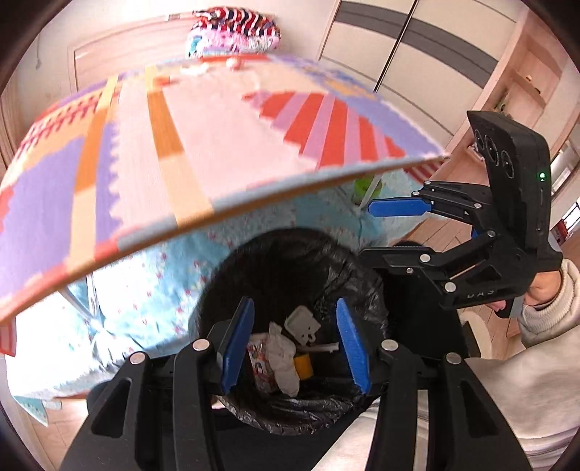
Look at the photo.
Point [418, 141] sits 32.4 cm from the camera.
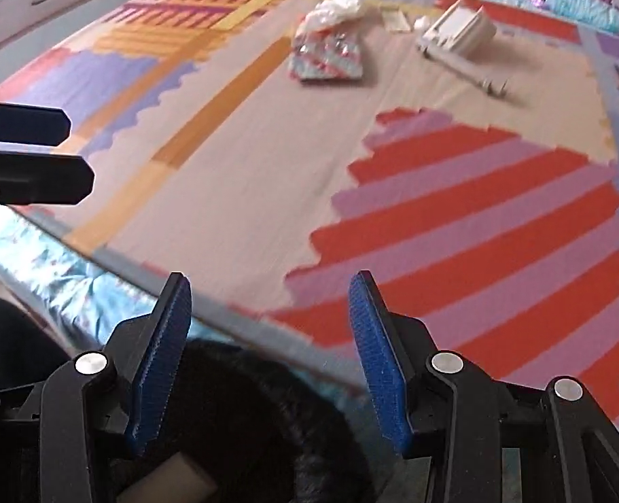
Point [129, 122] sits 28.4 cm from the camera.
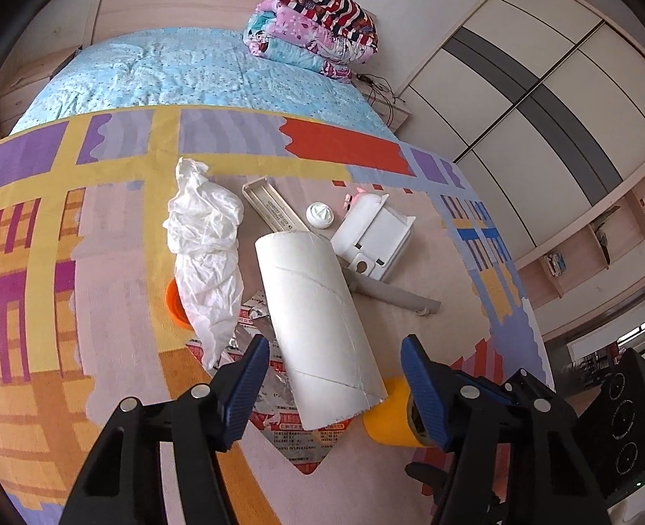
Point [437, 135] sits 171.7 cm from the camera.
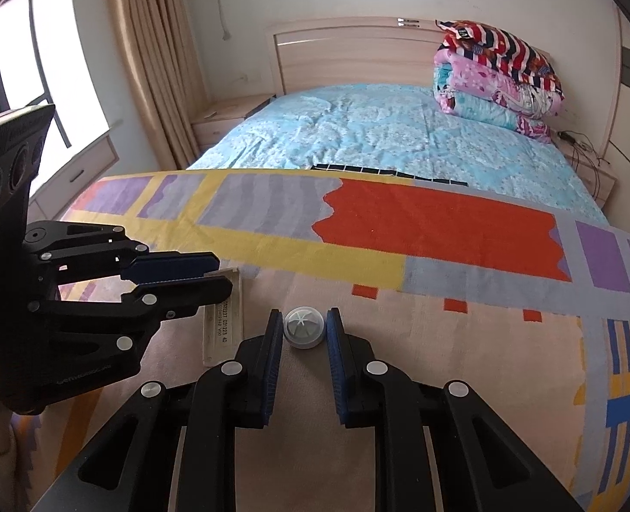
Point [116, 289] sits 16.8 cm from the camera.
